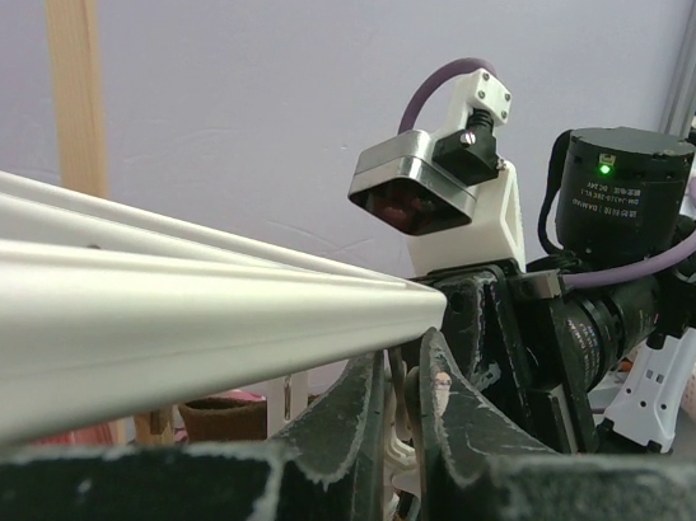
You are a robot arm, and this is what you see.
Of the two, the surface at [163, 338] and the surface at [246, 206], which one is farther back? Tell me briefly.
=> The surface at [246, 206] is deeper.
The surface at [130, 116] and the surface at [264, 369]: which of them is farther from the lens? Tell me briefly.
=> It would be the surface at [130, 116].
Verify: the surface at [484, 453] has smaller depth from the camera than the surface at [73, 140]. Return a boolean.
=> true
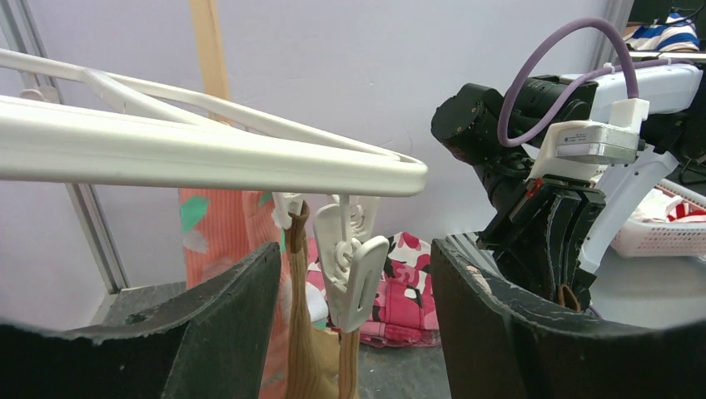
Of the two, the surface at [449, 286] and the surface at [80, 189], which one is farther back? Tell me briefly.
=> The surface at [80, 189] is deeper.
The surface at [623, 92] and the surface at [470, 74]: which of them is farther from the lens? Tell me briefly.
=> It would be the surface at [470, 74].
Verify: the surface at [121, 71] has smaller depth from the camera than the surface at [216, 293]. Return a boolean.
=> false
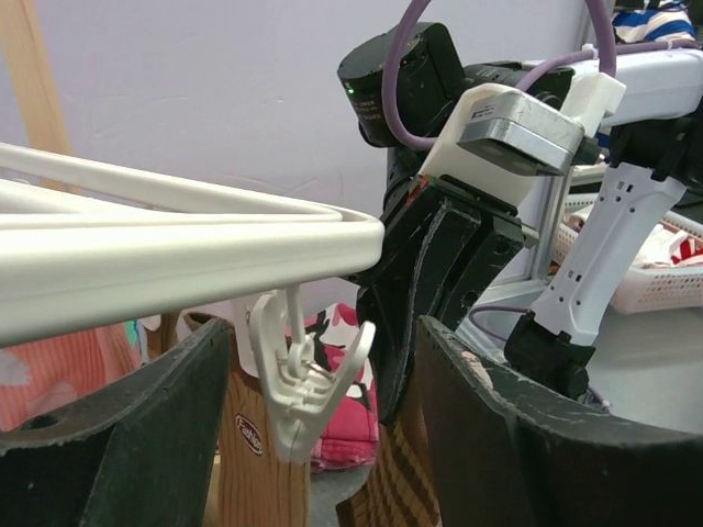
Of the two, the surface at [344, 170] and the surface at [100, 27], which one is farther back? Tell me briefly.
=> The surface at [344, 170] is deeper.
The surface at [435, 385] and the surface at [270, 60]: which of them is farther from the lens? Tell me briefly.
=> It would be the surface at [270, 60].
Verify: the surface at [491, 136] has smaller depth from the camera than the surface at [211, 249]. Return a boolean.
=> false
